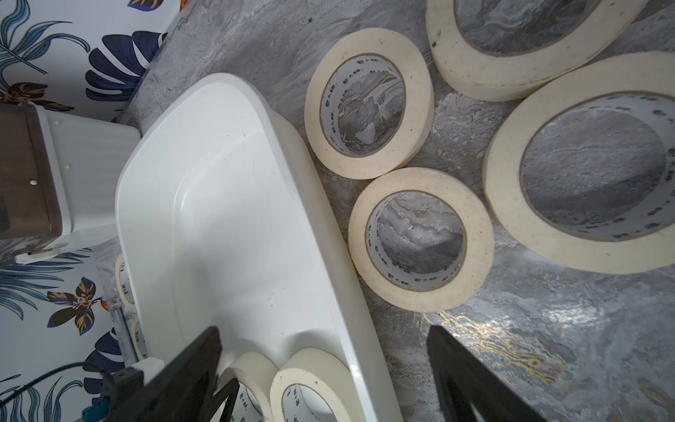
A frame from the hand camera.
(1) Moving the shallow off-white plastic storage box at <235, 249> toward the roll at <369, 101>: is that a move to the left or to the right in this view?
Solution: Right.
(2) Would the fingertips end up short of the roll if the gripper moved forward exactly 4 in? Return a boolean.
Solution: True
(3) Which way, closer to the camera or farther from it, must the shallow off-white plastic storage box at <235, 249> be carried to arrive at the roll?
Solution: Closer.
